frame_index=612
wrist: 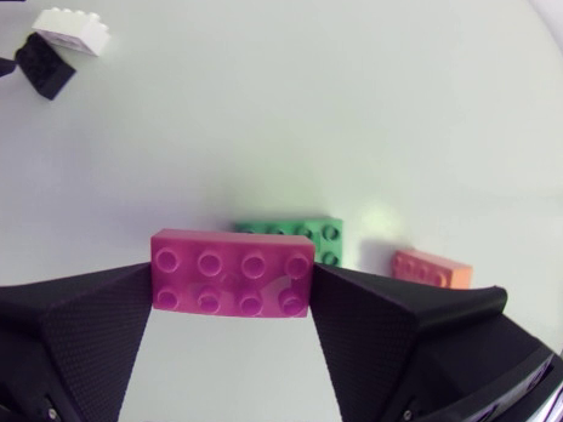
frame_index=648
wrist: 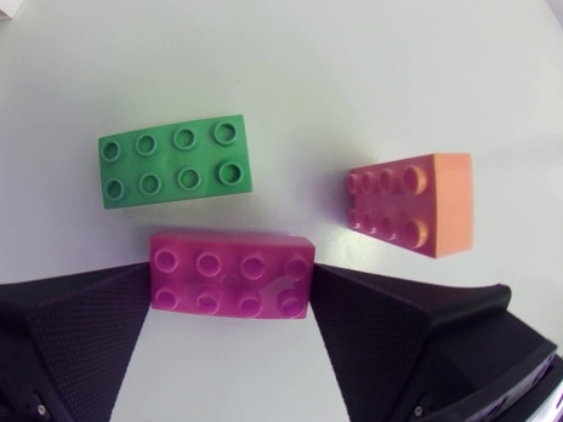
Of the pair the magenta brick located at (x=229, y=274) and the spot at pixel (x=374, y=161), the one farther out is the spot at pixel (x=374, y=161).
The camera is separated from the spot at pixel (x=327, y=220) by 13.3 centimetres.
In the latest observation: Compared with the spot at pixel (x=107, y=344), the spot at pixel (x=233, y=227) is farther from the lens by 6.1 centimetres.
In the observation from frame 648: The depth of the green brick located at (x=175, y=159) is 10.0 centimetres.
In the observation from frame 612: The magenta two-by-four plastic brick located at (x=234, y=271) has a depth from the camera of 10.6 centimetres.
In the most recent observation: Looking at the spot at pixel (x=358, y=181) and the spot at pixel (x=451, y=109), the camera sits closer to the spot at pixel (x=358, y=181).
